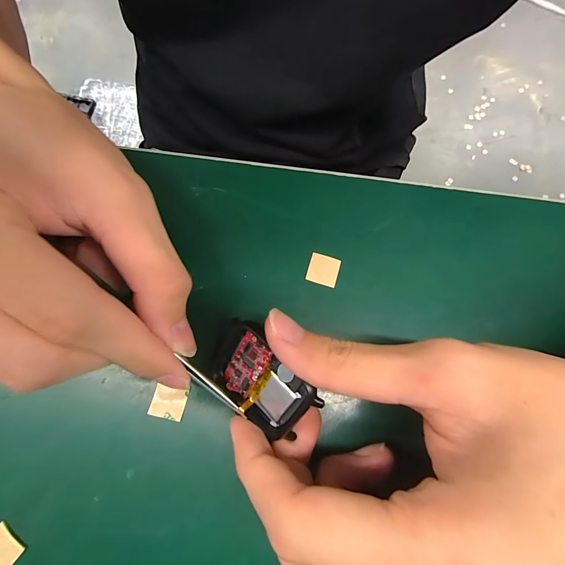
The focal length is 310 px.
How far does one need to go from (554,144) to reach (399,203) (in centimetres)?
132.2

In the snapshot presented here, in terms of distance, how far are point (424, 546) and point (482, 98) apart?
56.40 inches

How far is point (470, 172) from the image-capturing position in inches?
41.56

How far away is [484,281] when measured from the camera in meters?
0.163

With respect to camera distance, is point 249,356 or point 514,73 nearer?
point 249,356

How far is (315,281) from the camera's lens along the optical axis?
157 mm

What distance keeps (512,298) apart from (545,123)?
1369 millimetres

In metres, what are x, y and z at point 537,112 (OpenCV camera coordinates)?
(0.907, -0.604, 1.106)

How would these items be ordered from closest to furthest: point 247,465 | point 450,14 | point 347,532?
point 347,532 < point 247,465 < point 450,14

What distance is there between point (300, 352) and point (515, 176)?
127.0 cm

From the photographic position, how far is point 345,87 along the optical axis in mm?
277

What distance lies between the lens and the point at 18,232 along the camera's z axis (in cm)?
8.5

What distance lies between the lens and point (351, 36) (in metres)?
0.244

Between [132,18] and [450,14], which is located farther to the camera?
[132,18]

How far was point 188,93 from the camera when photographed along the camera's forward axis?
346 millimetres

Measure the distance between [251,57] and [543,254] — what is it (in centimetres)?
28.3

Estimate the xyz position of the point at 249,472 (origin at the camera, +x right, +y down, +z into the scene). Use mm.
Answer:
(-11, 65, 105)

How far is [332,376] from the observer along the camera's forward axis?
0.106 meters

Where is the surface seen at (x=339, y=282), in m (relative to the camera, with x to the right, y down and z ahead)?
(0.029, 0.000, 0.157)

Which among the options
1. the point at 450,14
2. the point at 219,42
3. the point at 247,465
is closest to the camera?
the point at 247,465

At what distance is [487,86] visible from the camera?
1.131 m

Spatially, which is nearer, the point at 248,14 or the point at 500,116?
the point at 248,14

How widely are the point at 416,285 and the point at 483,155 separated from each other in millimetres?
1178
